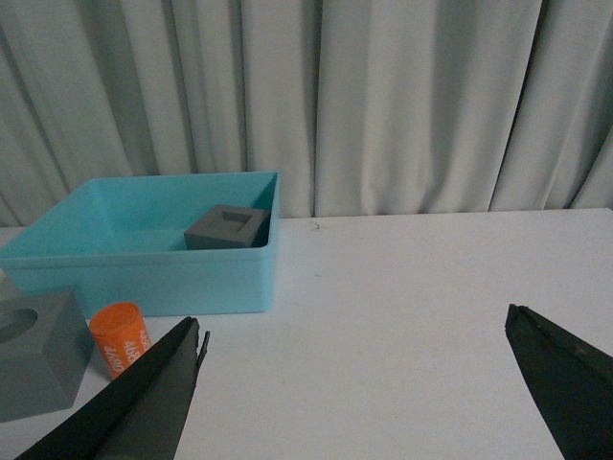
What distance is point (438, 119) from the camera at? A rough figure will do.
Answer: Approximately 0.61 metres
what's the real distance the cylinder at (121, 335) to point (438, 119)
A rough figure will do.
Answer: Approximately 0.54 metres
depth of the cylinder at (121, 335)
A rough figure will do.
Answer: Approximately 0.35 metres
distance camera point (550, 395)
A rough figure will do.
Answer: Approximately 0.09 metres
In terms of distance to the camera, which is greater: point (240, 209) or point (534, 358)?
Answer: Point (240, 209)
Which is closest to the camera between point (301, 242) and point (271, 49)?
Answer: Point (271, 49)
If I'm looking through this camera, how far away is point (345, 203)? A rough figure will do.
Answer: Approximately 0.69 metres
